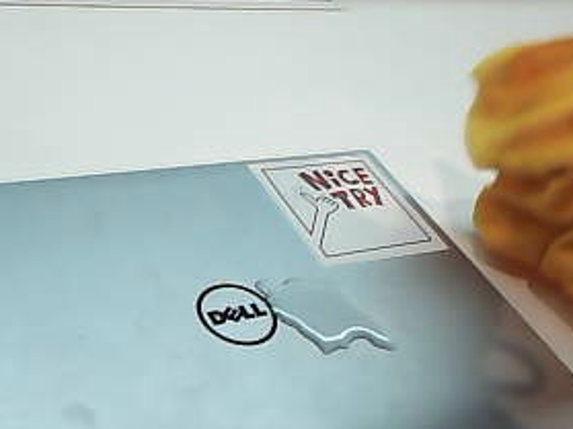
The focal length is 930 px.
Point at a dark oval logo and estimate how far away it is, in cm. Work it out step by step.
Position in the image: (237, 313)
Opposite edges: (198, 314), (274, 314)
Size in pixels = 274 − 198 = 76 px
Real size ≈ 3.8 cm
Distance = focal length × real size / size in pixels = 930 × 3.8 / 76 = 46.5 cm
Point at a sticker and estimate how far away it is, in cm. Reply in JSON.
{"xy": [341, 200], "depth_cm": 54.6}
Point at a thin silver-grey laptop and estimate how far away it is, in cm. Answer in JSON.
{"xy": [251, 358], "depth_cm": 42.7}
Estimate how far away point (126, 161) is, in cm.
55.0
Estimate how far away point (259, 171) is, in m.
0.545
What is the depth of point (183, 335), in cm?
42.6
